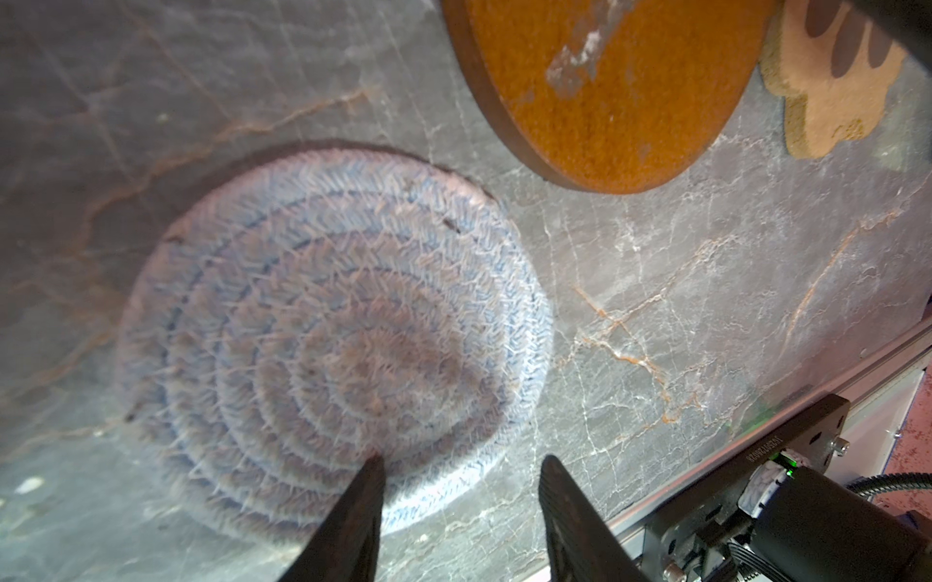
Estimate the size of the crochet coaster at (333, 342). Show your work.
Real size ~ 11.1 cm
Edges: (249, 169), (407, 526)
Size in pixels = sqrt((407 - 249)**2 + (526 - 169)**2) = 390 px
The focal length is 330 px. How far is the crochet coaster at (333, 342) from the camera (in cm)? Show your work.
Depth = focal length * real size / size in pixels = 330 * 11.1 / 390 = 9.4 cm
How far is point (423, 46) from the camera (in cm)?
7.6
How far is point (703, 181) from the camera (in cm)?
12.7
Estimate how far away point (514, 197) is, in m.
0.096
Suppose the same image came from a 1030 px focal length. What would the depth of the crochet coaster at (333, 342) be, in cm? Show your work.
Depth = focal length * real size / size in pixels = 1030 * 11.1 / 390 = 29.3 cm
